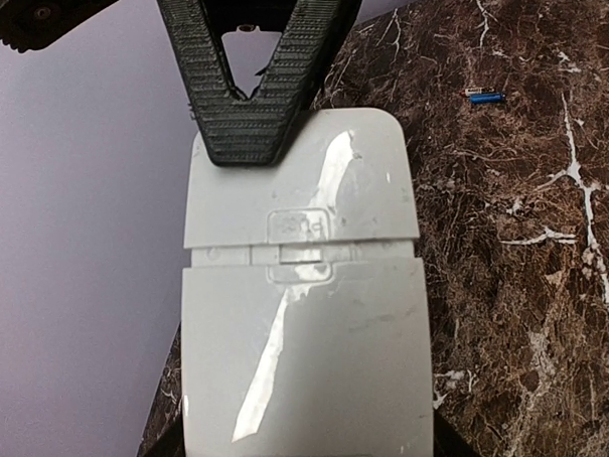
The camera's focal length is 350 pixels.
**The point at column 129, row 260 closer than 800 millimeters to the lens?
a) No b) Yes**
b

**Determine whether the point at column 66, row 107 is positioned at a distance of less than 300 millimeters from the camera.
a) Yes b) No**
b

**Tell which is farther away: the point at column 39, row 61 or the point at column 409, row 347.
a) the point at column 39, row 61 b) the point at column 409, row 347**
a

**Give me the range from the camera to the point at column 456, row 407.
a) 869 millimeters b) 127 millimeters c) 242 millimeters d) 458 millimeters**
c

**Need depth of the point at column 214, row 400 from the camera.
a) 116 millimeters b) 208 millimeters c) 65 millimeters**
c

